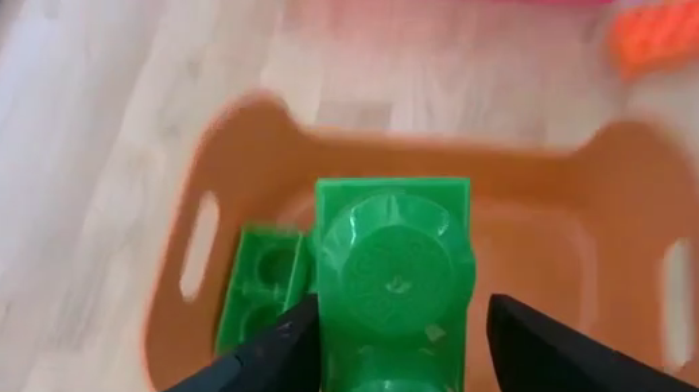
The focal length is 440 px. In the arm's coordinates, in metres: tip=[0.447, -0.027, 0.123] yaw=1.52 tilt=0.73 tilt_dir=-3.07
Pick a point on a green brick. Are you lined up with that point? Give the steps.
Green brick: at (393, 291)
Going straight down, the gripper lands at: (406, 323)
Error right in the image ≈ -0.001 m
Error up in the image ≈ 0.001 m
Image right, in the arm's axes = (cos(yaw), sin(yaw)) = (cos(1.52), sin(1.52)) = (0.051, 0.999)
Image up, in the arm's axes = (-sin(yaw), cos(yaw)) = (-0.999, 0.051)
Move = error right * image right + error up * image up = -0.001 * (0.051, 0.999) + 0.001 * (-0.999, 0.051) = (-0.001, -0.001) m
Target = tip + move = (0.447, -0.027) + (-0.001, -0.001) = (0.446, -0.028) m
Distance to move = sqrt((-0.001)^2 + (-0.001)^2) = 0.001 m
Lined up (within 0.02 m)? 0.001 < 0.02, so yes
